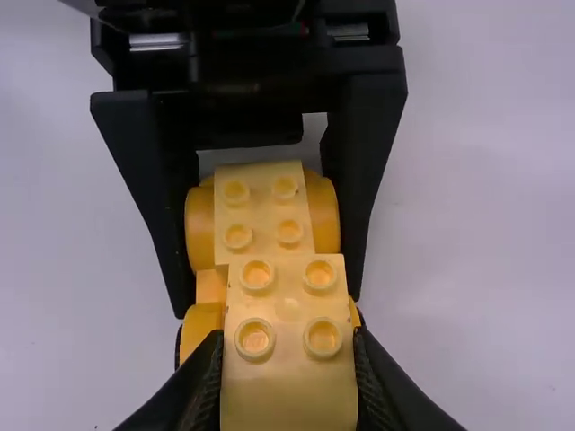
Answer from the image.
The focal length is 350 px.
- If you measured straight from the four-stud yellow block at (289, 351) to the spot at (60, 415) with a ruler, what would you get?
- 9.8 cm
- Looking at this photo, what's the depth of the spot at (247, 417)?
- It's about 8.1 cm away.
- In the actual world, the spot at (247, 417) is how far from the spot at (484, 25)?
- I'd say 28.0 cm.
